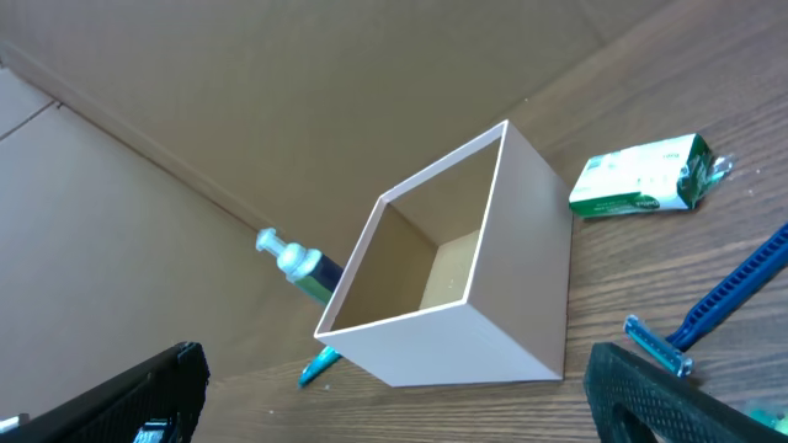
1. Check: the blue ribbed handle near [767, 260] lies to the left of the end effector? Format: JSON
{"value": false}
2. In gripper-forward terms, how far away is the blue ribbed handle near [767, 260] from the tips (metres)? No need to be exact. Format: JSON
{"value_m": 0.12}
